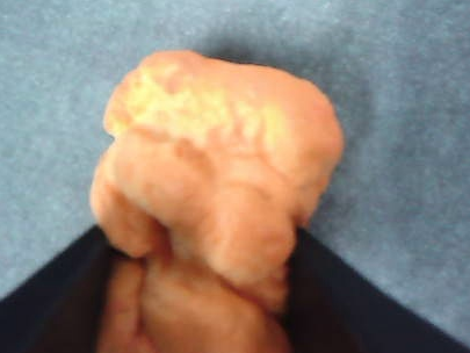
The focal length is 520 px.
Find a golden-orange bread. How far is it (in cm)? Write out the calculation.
Pixel: (221, 159)
Endpoints: (93, 209), (292, 247)
Span in pixels = sqrt((292 - 93)**2 + (247 - 209)**2) = 203 px
True span ~ 4.0 cm
Distance from the camera = focal length * true span / span in pixels = 520 * 4.0 / 203 = 10.2 cm
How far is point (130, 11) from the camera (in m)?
0.154
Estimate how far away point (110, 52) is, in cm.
15.3
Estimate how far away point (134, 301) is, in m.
0.101
